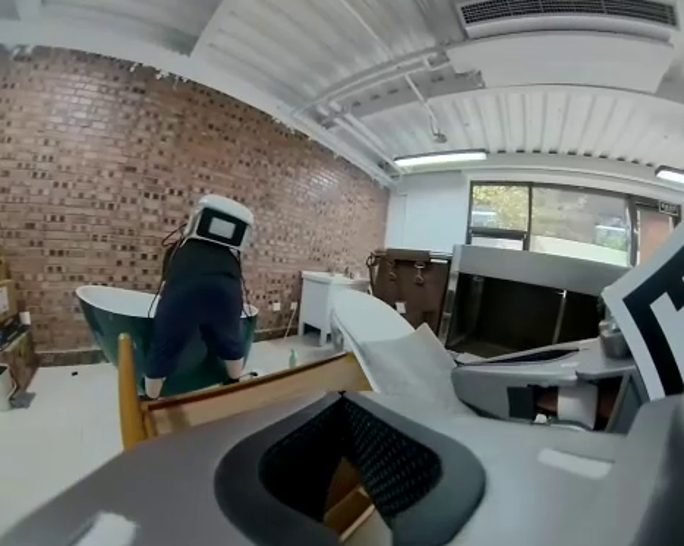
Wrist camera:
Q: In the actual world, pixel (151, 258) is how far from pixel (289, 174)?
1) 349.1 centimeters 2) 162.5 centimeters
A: 2) 162.5 centimeters
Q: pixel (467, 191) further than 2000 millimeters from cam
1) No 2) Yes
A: 2) Yes
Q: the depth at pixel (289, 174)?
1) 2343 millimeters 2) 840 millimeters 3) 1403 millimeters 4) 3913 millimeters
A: 1) 2343 millimeters
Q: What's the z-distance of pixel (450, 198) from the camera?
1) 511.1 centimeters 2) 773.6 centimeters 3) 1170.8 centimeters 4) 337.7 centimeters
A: 4) 337.7 centimeters
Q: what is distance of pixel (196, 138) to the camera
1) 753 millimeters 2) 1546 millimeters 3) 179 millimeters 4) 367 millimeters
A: 2) 1546 millimeters
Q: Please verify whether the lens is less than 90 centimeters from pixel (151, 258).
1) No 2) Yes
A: 1) No
